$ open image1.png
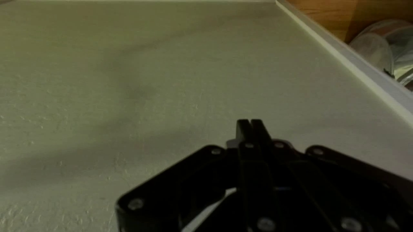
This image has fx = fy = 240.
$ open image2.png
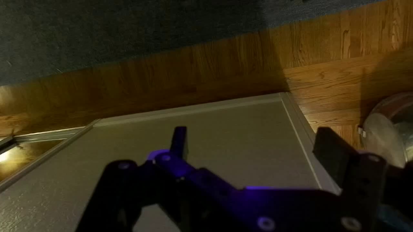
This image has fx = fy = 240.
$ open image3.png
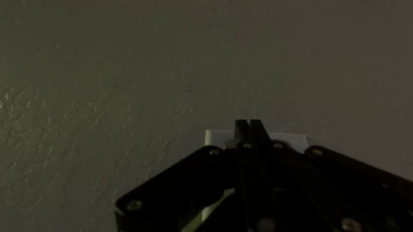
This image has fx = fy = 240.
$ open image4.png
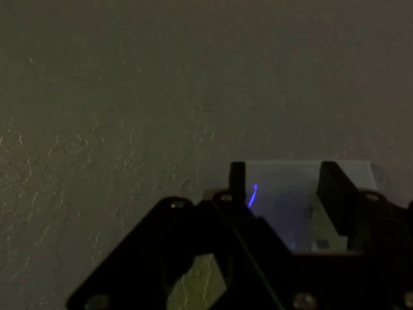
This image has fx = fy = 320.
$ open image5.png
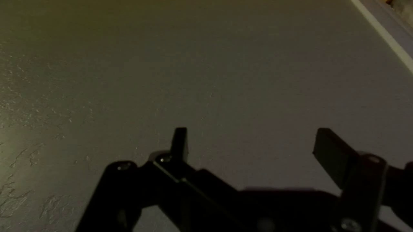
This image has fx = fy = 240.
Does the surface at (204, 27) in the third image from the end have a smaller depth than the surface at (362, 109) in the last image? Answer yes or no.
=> Yes.
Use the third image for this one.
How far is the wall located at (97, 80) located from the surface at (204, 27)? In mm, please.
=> 126 millimeters.
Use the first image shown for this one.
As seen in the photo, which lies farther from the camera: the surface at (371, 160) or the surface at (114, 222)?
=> The surface at (371, 160).
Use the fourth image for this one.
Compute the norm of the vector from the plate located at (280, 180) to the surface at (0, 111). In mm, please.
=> 188 millimeters.
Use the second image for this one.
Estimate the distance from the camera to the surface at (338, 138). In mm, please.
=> 138 millimeters.
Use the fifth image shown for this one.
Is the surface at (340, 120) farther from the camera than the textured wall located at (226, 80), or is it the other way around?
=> The textured wall located at (226, 80).
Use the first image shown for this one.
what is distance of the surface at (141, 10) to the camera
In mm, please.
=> 981 millimeters.
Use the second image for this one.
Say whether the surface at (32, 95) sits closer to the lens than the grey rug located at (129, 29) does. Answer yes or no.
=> No.
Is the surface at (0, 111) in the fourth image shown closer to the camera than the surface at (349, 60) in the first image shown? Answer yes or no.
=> Yes.
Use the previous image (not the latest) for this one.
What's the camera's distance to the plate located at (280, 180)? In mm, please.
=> 183 millimeters.
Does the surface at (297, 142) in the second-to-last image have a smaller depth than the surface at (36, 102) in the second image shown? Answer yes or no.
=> Yes.
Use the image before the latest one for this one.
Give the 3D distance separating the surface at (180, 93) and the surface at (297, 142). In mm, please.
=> 86 millimeters.
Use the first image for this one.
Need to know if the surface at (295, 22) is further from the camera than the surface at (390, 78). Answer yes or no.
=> Yes.
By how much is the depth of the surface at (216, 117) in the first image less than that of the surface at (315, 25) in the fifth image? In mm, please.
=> 169 millimeters.
